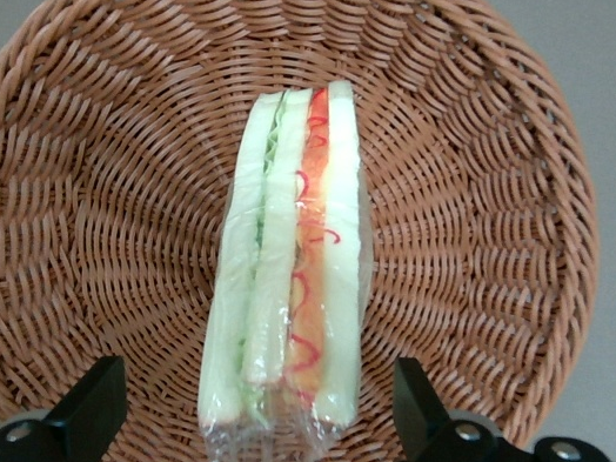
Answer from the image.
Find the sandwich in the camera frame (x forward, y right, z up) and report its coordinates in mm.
(152, -3, -20)
